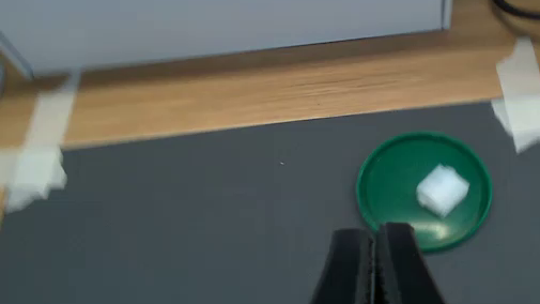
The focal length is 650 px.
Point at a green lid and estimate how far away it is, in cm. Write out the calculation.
Location: (398, 166)
Edges: (364, 163), (485, 214)
Size in the image = √((485 − 364)² + (214 − 163)²) = 131 px
Real size ≈ 8.5 cm
Distance from the camera = focal length × real size ÷ size in the image = 650 × 8.5 ÷ 131 = 42.2 cm
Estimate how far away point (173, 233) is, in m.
0.430
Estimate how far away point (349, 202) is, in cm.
43.2
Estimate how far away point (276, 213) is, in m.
0.431
